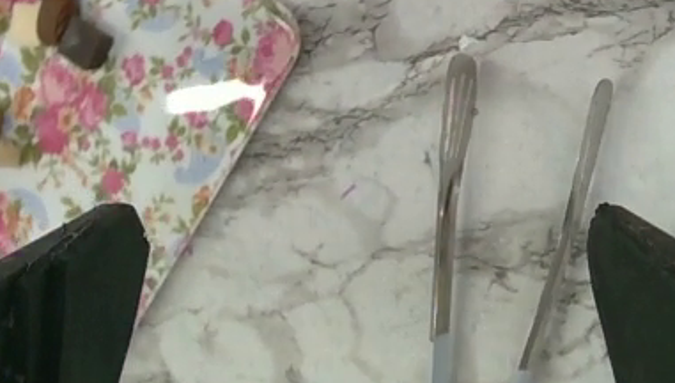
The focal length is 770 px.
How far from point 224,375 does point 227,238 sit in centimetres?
8.2

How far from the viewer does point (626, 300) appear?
12.3cm

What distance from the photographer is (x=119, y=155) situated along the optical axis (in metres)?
0.497

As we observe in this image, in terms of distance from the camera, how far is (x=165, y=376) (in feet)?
1.632

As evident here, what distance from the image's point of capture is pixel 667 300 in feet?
0.339

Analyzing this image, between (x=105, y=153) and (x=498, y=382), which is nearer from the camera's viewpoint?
(x=498, y=382)

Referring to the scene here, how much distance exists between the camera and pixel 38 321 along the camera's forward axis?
0.111 meters

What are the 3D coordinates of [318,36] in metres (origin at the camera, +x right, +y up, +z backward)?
(-0.011, 0.090, -0.439)

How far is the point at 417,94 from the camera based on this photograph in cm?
41.7

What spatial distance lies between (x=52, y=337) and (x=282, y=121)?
343 millimetres

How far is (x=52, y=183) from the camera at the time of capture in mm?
521

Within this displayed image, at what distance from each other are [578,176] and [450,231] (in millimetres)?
74

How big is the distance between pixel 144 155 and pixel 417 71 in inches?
7.25

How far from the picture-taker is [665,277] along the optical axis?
0.104 meters

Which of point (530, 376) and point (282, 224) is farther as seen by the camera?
point (282, 224)

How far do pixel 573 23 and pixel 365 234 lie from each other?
0.161 meters

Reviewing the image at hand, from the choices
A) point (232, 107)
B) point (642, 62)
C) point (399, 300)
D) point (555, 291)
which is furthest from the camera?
point (232, 107)

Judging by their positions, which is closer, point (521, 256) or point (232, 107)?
point (521, 256)

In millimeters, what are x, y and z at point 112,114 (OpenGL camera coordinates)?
(-142, 50, -497)

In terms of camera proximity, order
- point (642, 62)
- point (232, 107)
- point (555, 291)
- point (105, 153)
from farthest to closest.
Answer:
point (105, 153), point (232, 107), point (555, 291), point (642, 62)

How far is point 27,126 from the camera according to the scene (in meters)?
0.526

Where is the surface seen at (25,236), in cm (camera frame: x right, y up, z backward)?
(-20.8, -2.9, -53.4)
